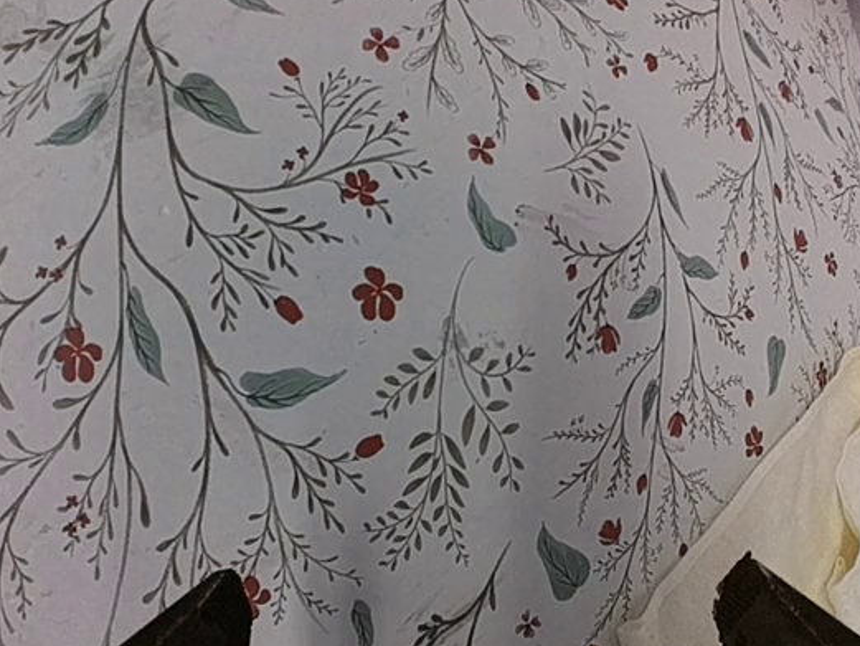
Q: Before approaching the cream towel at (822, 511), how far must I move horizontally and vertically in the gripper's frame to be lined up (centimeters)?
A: 20.4 to the right; 13.5 down
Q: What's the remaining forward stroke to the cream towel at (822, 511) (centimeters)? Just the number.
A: 13.9
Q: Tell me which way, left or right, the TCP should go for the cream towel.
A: right
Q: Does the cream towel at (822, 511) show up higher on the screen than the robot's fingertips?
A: yes
